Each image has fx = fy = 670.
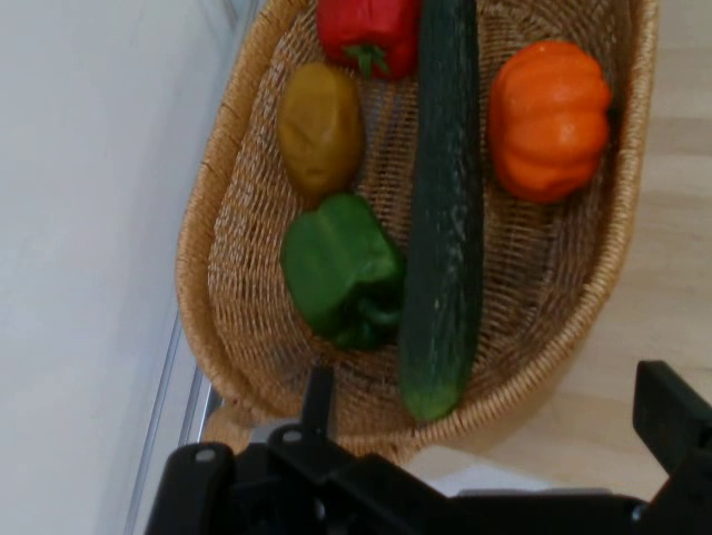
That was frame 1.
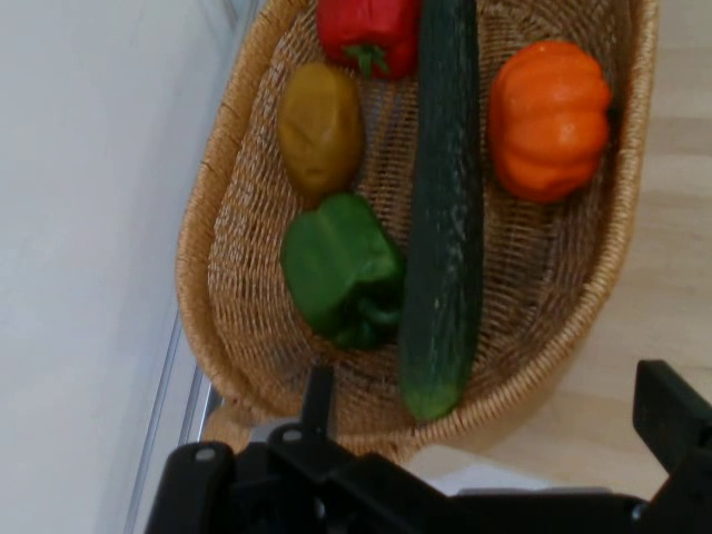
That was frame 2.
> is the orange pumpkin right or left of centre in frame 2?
right
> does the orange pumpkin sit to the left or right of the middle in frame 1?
right
